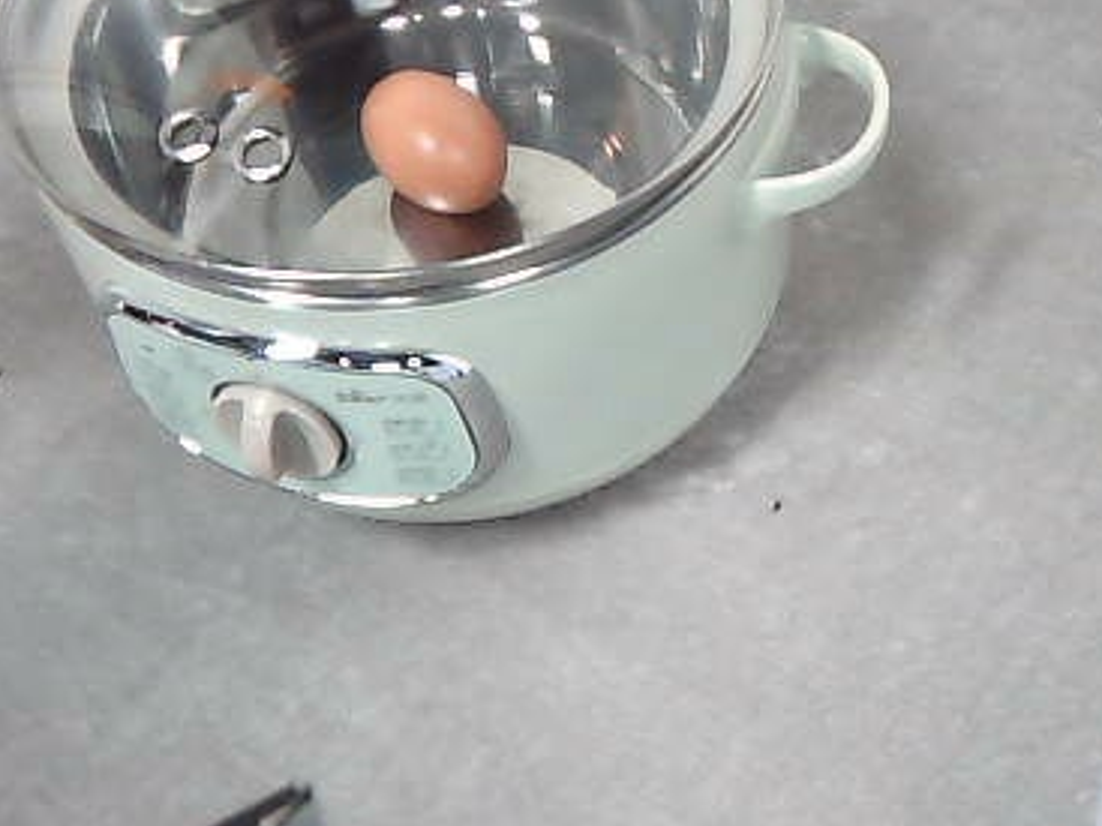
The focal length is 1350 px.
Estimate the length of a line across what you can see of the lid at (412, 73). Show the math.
Physical size ≈ 22.5 cm
Edge pixels: (22, 148), (777, 5)
Size in pixels = √((777 − 22)² + (148 − 5)²) = 768 px
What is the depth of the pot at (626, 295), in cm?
38.4
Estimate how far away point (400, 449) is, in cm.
40.3
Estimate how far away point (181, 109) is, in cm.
45.9
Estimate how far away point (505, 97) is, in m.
0.516
